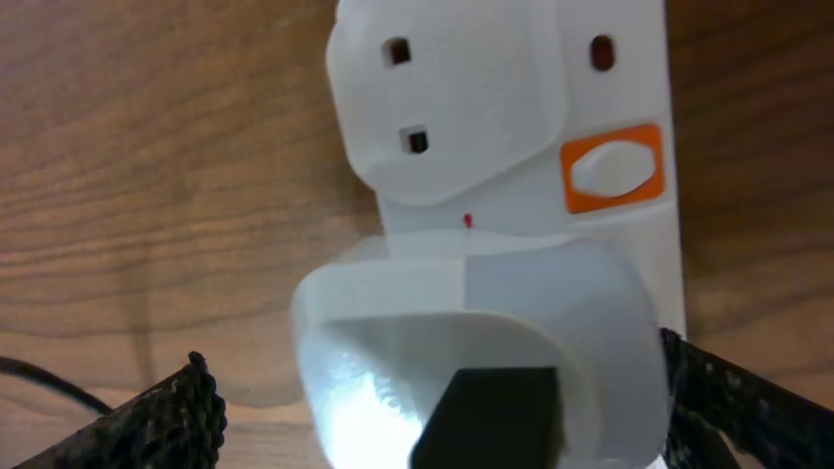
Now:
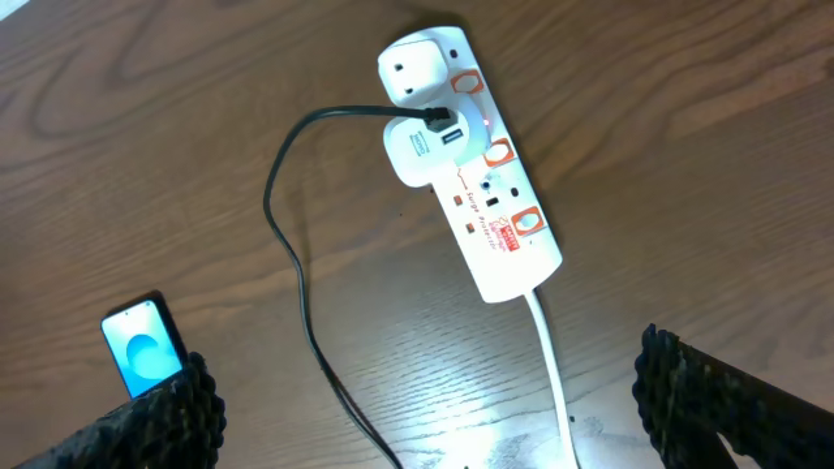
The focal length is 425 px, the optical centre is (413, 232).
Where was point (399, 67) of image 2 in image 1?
[399, 51]
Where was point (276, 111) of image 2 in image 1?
[101, 67]
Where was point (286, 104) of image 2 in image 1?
[120, 57]
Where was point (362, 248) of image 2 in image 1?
[263, 410]
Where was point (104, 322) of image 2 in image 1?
out of view
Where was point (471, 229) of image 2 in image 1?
out of view
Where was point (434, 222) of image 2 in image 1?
hidden
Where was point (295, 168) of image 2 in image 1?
[138, 212]
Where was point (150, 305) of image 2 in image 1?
out of view
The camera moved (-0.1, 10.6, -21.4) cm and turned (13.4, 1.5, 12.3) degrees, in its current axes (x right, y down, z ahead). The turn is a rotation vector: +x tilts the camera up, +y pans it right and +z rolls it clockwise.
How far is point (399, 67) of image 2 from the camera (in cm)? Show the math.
Match in image 1: (399, 51)
Lens distortion: small
Without the rotation = (399, 51) rotated by (-13.4, -1.5, -12.3) degrees = (364, 166)
Disparity in y = 166 - 67 = 99 px
Pixels from centre = 166 - 232 = -66 px
Depth = (focal length * move down - pixels from centre * move ahead) / disparity = (425 * 10.6 - (-66) * (-21.4)) / 99 = (4505 - 1412.4) / 99 = 3092.6 / 99 = 31.2 cm
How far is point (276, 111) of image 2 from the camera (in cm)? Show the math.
Match in image 1: (101, 67)
Lens distortion: small
Without the rotation = (101, 67) rotated by (-13.4, -1.5, -12.3) degrees = (80, 239)
Disparity in x = 80 - 276 = -196 px
Pixels from centre = 80 - 413 = -333 px
Depth = (focal length * move right - pixels from centre * move ahead) / disparity = (425 * (-0.1) - (-333) * (-21.4)) / (-196) = (-42.5 - 7126.2) / (-196) = -7168.7 / (-196) = 36.6 cm
